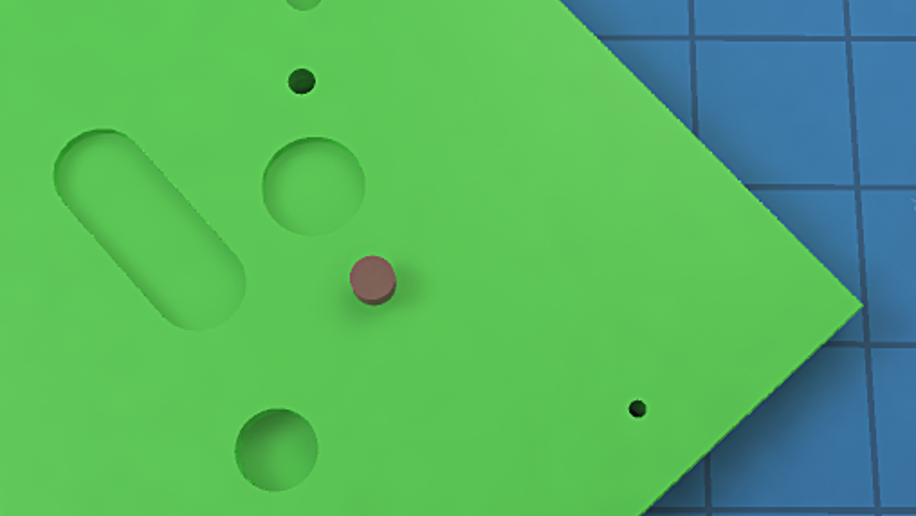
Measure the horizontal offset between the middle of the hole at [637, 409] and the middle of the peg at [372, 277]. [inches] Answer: 3 inches
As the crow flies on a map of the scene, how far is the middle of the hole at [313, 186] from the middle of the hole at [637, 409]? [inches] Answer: 4 inches
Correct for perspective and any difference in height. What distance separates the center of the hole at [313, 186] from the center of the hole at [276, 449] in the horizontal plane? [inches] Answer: 3 inches
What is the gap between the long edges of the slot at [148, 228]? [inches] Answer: 1 inch
